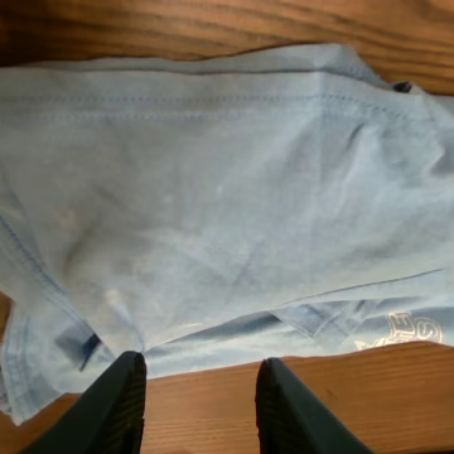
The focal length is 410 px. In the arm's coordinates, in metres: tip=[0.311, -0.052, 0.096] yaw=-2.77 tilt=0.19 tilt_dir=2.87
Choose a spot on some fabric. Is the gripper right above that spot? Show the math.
Fabric: at (232, 209)
Where the gripper would land: (168, 190)
Error right in the picture ≈ 0.027 m
Error up in the picture ≈ -0.011 m
Picture right, in the arm's axes = (cos(yaw), sin(yaw)) = (cos(-2.77), sin(-2.77)) = (-0.932, -0.363)
Picture up, in the arm's axes = (-sin(yaw), cos(yaw)) = (0.363, -0.932)
Move = error right × picture right + error up × picture up = 0.027 × (-0.932, -0.363) + (-0.011) × (0.363, -0.932) = (-0.029, 0.000) m
Target = tip + move = (0.311, -0.052) + (-0.029, 0.000) = (0.282, -0.052) m
Length of the move = √((-0.029)² + 0.000²) = 0.029 m
Lined up (within 0.02 m)? 0.029 ≥ 0.02, so no
